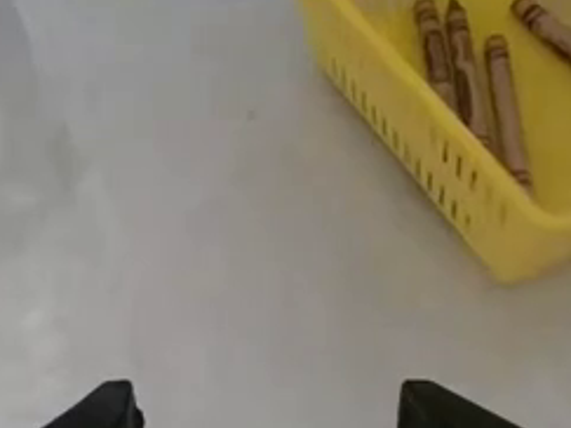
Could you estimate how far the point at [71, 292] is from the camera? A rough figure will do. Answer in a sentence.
The range from the camera to the point at [71, 292] is 253 millimetres.
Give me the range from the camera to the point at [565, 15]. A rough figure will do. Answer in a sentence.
The distance from the camera to the point at [565, 15] is 317 millimetres.
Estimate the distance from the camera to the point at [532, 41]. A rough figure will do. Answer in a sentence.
The estimated depth of the point at [532, 41] from the camera is 323 millimetres.
